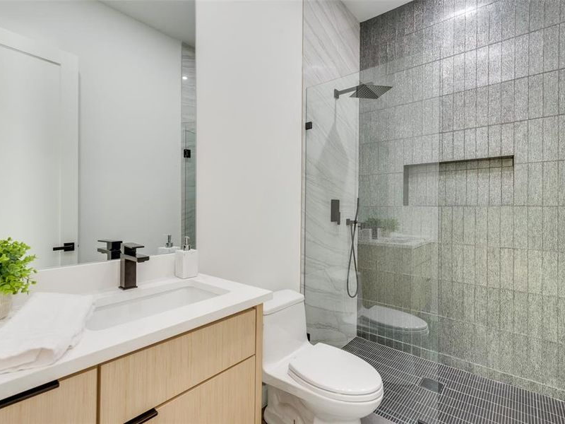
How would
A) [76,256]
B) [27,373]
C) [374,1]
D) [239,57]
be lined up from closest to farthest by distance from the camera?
1. [27,373]
2. [76,256]
3. [239,57]
4. [374,1]

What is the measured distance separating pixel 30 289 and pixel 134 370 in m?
0.50

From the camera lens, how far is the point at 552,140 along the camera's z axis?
184 centimetres

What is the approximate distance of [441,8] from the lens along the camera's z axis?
7.48 feet

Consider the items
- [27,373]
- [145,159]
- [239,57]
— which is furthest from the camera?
[239,57]

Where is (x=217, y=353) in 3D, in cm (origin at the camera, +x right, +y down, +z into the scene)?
(-20, 44, 95)

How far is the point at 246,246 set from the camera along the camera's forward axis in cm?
168

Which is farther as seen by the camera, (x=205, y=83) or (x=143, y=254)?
(x=205, y=83)

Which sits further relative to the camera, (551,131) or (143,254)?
(551,131)

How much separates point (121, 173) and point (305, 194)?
4.01 ft

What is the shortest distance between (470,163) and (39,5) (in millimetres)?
2454

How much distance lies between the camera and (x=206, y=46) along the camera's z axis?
57.6 inches

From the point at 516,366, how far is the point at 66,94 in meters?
2.85

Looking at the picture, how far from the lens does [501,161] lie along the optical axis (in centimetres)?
204

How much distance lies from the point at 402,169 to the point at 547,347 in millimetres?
1480

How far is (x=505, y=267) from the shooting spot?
2.02 m

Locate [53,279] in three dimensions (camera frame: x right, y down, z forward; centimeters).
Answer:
(-75, 22, 101)

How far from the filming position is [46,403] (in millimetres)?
616

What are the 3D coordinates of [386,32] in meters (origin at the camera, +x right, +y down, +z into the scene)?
(0.90, -1.54, 2.56)

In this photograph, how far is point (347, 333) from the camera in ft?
6.77

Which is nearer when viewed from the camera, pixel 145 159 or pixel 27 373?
pixel 27 373

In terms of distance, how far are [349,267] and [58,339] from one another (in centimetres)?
171

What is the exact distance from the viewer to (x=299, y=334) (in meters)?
1.68
